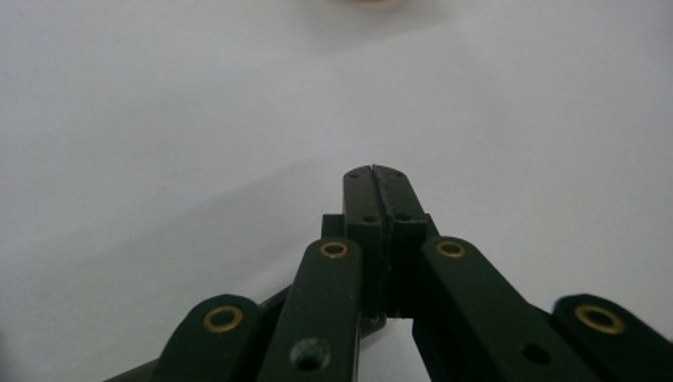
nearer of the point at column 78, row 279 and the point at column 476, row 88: The point at column 78, row 279.
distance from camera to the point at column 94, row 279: 10.9 centimetres.
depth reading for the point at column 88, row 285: 10.8 centimetres.
